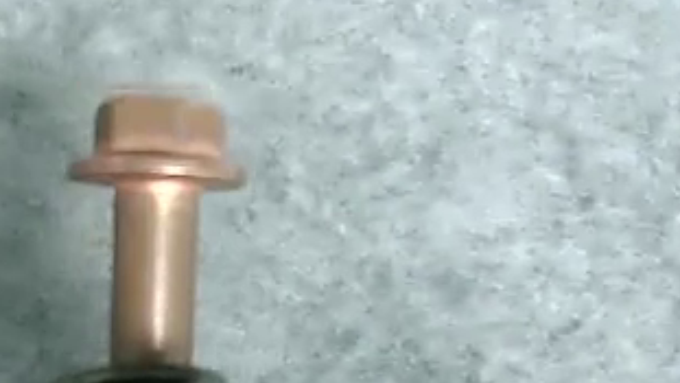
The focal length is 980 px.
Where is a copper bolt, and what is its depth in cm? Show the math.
Position in the image: (158, 145)
Edge pixels: (156, 95), (156, 364)
Apparent span = 364 − 95 = 269 px
Physical span ≈ 3.2 cm
Distance from the camera = focal length × physical span ÷ apparent span = 980 × 3.2 ÷ 269 = 11.7 cm
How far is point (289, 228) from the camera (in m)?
0.192
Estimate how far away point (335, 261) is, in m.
0.190
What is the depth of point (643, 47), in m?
0.228
